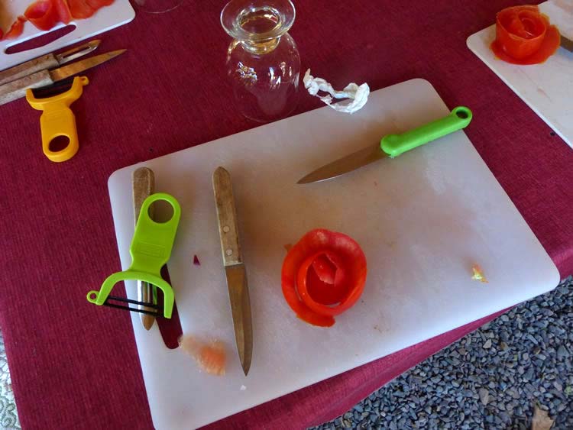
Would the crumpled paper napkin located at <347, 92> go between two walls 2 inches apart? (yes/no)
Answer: Yes.
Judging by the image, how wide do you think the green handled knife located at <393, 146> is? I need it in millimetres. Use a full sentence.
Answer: To grasp the green handled knife located at <393, 146>, the gripper must open about 22 millimetres.
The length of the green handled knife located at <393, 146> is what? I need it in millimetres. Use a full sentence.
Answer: Lengthwise, the green handled knife located at <393, 146> comes in at around 185 millimetres.
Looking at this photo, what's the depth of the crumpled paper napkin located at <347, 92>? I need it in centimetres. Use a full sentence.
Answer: The distance from the camera to the crumpled paper napkin located at <347, 92> is 67.9 centimetres.
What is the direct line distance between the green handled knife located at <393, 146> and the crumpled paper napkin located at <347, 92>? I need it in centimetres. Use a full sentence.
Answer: The green handled knife located at <393, 146> and the crumpled paper napkin located at <347, 92> are 8.3 centimetres apart.
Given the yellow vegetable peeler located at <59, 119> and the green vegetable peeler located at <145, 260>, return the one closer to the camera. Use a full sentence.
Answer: When the yellow vegetable peeler located at <59, 119> and the green vegetable peeler located at <145, 260> are compared by distance to the camera, the closer is the green vegetable peeler.
